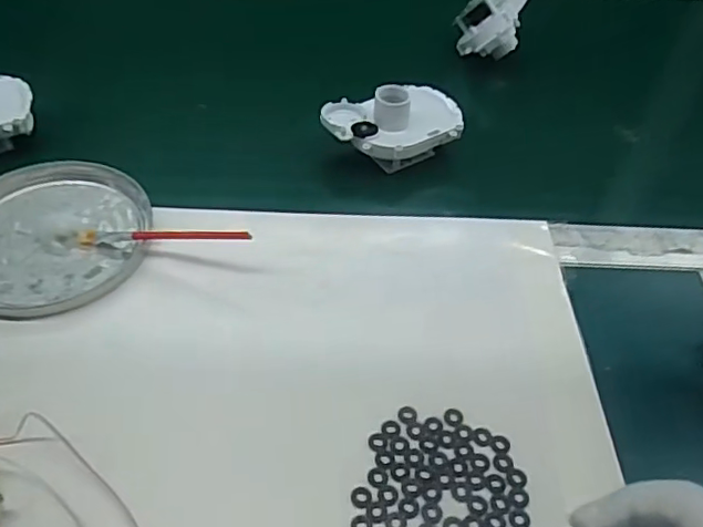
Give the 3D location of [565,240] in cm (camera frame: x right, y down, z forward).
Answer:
(15.0, -1.6, 43.9)

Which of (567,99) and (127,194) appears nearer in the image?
(127,194)

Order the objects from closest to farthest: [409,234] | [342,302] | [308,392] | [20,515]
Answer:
1. [20,515]
2. [308,392]
3. [342,302]
4. [409,234]

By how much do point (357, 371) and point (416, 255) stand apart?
0.100 meters

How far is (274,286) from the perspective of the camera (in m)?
0.403

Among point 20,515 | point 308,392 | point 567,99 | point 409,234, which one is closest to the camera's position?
point 20,515

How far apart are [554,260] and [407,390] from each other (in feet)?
0.480

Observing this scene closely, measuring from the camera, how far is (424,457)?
0.330 metres

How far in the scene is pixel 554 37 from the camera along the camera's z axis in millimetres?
845

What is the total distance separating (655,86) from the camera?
2.773 feet

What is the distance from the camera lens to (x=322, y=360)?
0.371 m

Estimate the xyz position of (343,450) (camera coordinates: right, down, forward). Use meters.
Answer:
(-0.004, 0.099, 0.333)

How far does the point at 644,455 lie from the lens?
1.101 ft

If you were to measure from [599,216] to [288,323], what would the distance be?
0.767 meters

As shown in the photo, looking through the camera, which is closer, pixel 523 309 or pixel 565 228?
pixel 523 309

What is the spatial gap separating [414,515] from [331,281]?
15.4cm

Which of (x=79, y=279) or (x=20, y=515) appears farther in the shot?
(x=79, y=279)

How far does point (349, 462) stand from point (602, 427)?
0.142 m

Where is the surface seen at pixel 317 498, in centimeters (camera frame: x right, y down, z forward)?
(-1.7, 11.8, 31.5)

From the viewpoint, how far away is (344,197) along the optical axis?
519 millimetres

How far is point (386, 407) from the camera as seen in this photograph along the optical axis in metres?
0.349

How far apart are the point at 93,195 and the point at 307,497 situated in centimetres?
26.8

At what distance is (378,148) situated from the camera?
463 mm
